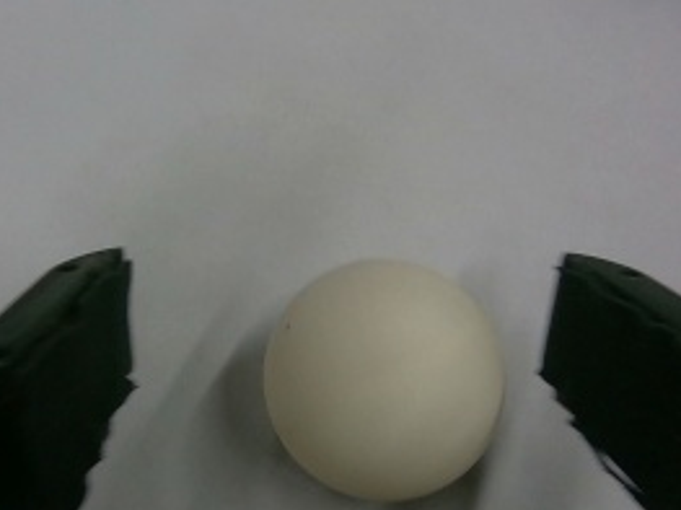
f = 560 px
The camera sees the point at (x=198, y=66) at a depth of 5.9 in.
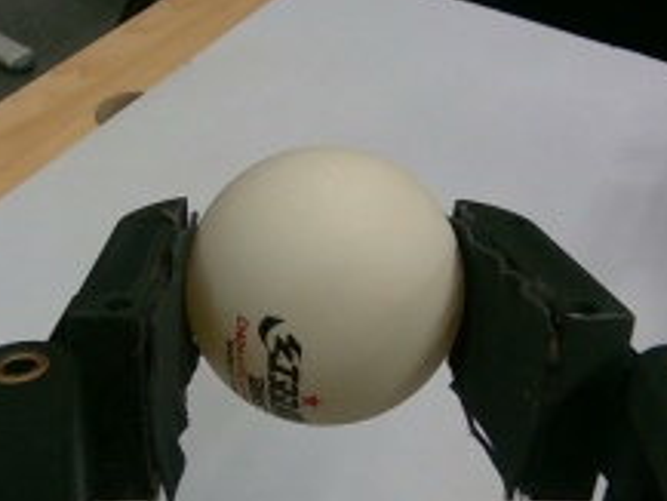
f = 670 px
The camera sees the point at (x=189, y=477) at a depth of 10.7 in.
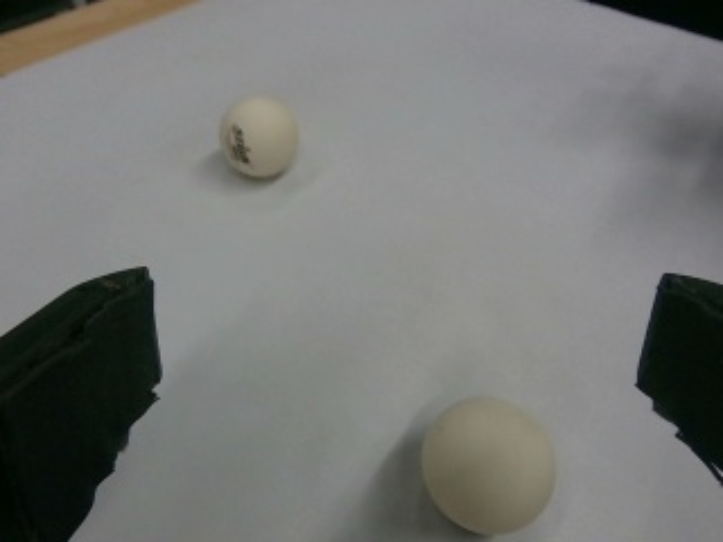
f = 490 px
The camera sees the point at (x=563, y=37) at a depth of 15.9 in.
